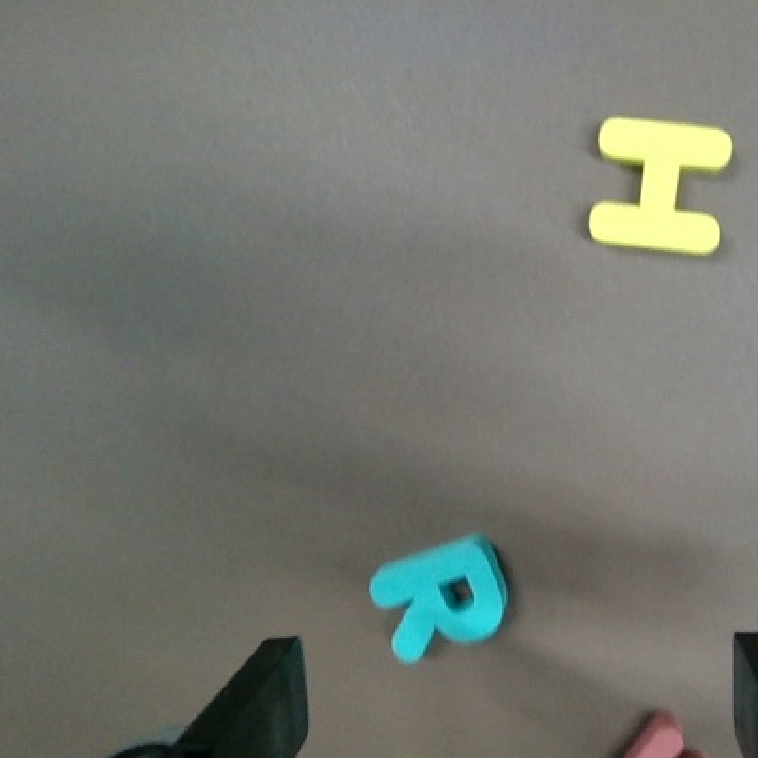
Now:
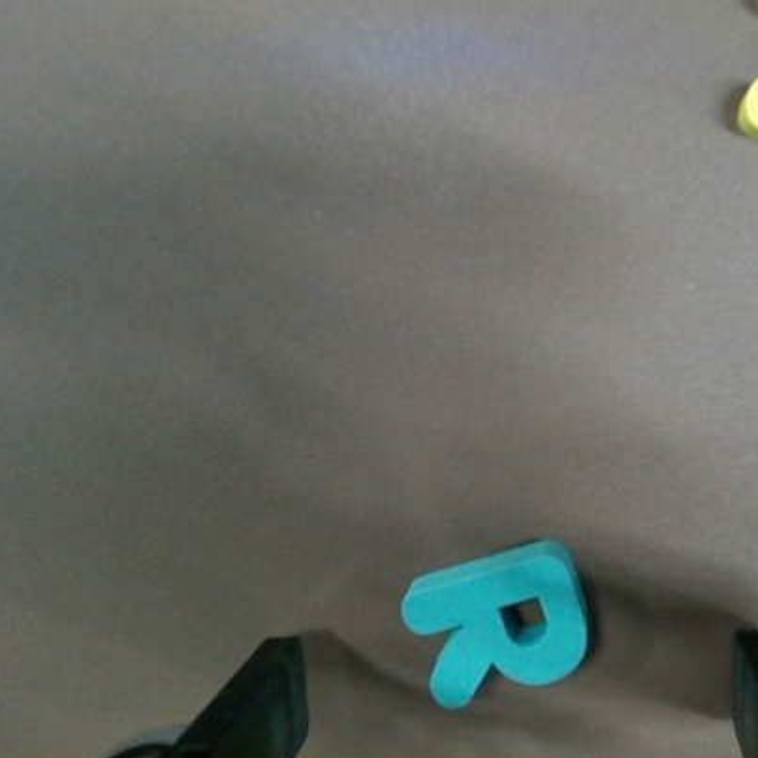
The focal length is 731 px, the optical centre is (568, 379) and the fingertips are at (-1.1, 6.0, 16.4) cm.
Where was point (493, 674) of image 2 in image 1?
[437, 635]
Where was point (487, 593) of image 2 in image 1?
[431, 575]
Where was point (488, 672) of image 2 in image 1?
[433, 634]
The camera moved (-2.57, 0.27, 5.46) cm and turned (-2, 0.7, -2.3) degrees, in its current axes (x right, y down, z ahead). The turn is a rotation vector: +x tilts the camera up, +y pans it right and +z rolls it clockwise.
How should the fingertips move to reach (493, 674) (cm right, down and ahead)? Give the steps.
In image 1: (437, 635)
Lens distortion: small
With the camera's turn undone = (437, 635) rotated by (2, -0.7, 2.3) degrees = (420, 602)
Shift in x = 420 - 493 = -73 px
Pixels from centre = 420 - 568 = -148 px
Depth = (focal length * move right - pixels from centre * move ahead) / shift = (731 * (-2.57) - (-148) * 5.46) / (-73) = (-1878.67 - (-808.08)) / (-73) = -1070.59 / (-73) = 14.7 cm
Right of the camera = (x - centre x) * depth / focal length = (493 - 568) * 14.7 / 731 = -1.5 cm
Down from the camera = (y - centre y) * depth / focal length = (674 - 379) * 14.7 / 731 = 5.9 cm
From the fingertips = (right, down, depth) - fingertips = (-1.5, 5.9, 14.7) - (-1.1, 6.0, 16.4) = (-0.4, -0.1, -1.7) cm
Would the fingertips close on that exact spot? yes
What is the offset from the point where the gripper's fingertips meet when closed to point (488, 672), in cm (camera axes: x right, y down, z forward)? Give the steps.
In image 1: (433, 634)
Lens distortion: small
With the camera's turn undone = (433, 634) rotated by (2, -0.7, 2.3) degrees = (416, 601)
Shift in x = 416 - 488 = -72 px
Pixels from centre = 416 - 568 = -152 px
Depth = (focal length * move right - pixels from centre * move ahead) / shift = (731 * (-2.57) - (-152) * 5.46) / (-72) = (-1878.67 - (-829.92)) / (-72) = -1048.75 / (-72) = 14.6 cm
Right of the camera = (x - centre x) * depth / focal length = (488 - 568) * 14.6 / 731 = -1.6 cm
Down from the camera = (y - centre y) * depth / focal length = (672 - 379) * 14.6 / 731 = 5.9 cm
From the fingertips = (right, down, depth) - fingertips = (-1.6, 5.9, 14.6) - (-1.1, 6.0, 16.4) = (-0.5, -0.1, -1.8) cm
Would the fingertips close on that exact spot? yes
